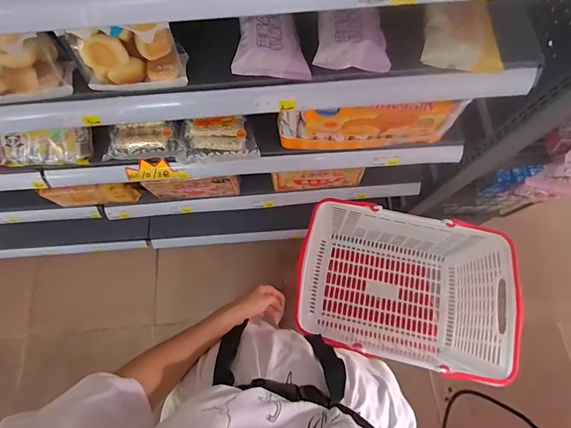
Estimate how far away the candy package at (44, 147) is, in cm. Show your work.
Edges: (0, 150), (92, 144)
Physical span ≈ 18.2 cm
Span in pixels = sqrt((92 - 0)^2 + (150 - 144)^2) = 92 px
Focal length ≈ 370 px
Distance from the camera = focal length * physical span / span in pixels = 370 * 18.2 / 92 = 73.2 cm
